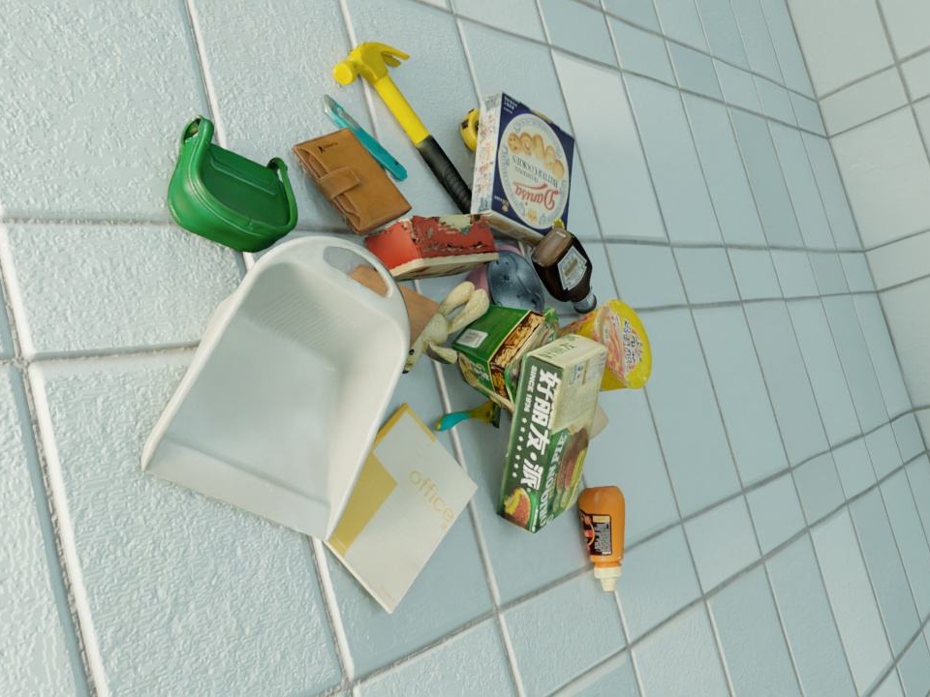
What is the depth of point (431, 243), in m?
1.099
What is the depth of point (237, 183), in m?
0.905
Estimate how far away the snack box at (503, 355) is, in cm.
114.3
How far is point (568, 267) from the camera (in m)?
1.326
